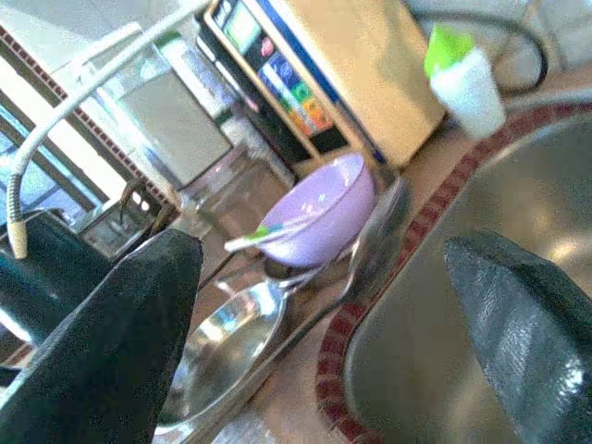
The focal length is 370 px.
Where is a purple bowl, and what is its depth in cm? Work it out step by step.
Pixel: (348, 208)
Endpoints: (273, 258), (369, 173)
Span in the image = √((369 - 273)² + (258 - 173)²) = 128 px
Actual span ≈ 12.4 cm
Depth = focal length · actual span / span in the image = 370 · 12.4 / 128 = 35.8 cm
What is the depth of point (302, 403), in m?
0.252
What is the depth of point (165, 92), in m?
0.487
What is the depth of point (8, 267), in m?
0.446
